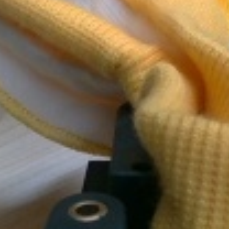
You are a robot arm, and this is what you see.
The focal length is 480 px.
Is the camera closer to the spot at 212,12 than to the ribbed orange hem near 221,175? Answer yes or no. No.
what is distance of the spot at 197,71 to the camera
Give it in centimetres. The camera is 8.7 centimetres from the spot at 197,71.
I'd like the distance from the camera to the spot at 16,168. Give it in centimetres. Approximately 26.3 centimetres.
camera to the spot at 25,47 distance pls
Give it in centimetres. Depth: 11.3 centimetres.
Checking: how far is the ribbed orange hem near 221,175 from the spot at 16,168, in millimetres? About 207 millimetres.
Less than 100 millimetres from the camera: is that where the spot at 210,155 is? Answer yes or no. Yes.
